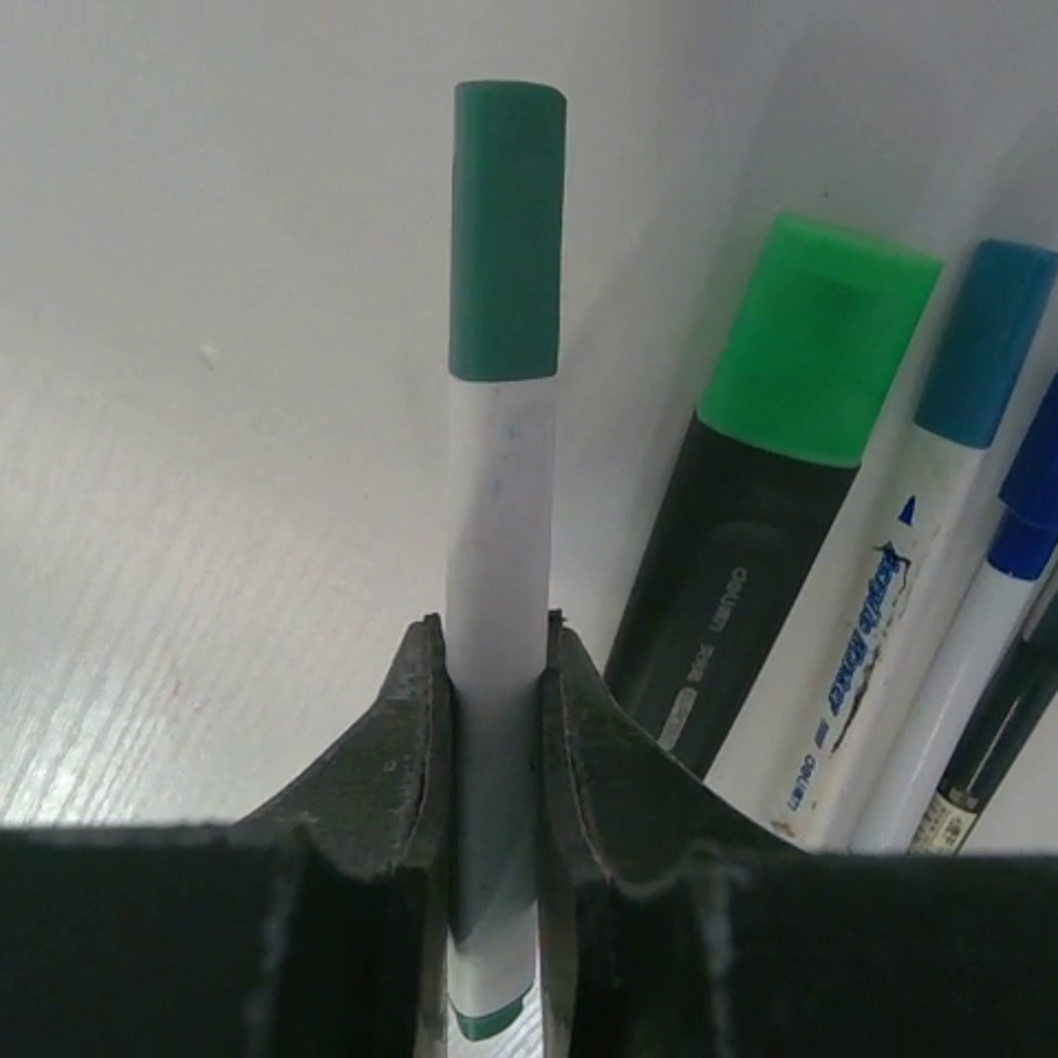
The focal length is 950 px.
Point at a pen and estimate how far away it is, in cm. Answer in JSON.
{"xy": [508, 111], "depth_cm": 9.6}
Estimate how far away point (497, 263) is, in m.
0.100
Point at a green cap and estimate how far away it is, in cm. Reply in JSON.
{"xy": [838, 292], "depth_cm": 13.4}
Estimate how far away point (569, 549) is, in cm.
16.7
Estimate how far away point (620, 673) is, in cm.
16.9
